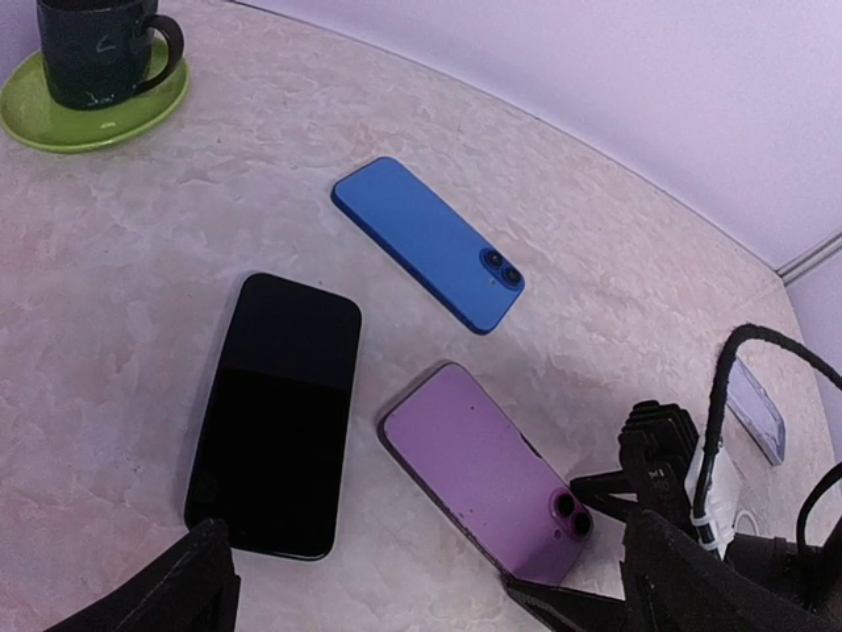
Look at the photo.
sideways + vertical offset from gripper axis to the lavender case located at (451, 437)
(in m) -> Right: 0.016 meters, then down: 0.087 meters.
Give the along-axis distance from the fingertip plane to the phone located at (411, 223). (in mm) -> 254 millimeters.
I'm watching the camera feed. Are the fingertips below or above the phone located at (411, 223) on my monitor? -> Below.
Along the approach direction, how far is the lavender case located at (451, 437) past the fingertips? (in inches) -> 5.4 inches.
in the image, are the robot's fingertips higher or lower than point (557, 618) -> Higher.
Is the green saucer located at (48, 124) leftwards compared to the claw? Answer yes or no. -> Yes.
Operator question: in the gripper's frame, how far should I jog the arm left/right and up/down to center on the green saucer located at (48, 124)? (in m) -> Left: 0.259 meters, then up: 0.106 meters.
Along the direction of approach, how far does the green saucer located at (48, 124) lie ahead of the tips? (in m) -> 0.202 meters.
